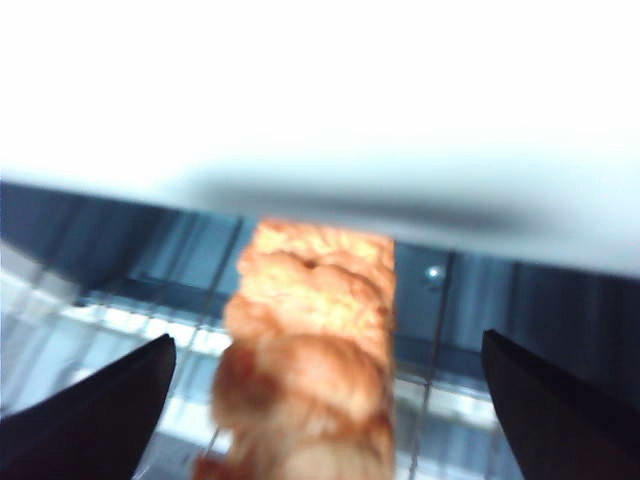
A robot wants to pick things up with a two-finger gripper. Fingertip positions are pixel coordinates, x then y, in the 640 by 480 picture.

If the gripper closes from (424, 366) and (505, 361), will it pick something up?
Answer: No

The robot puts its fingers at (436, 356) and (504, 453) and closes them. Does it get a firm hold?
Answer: Yes

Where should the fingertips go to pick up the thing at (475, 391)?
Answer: [[446, 354], [494, 451]]

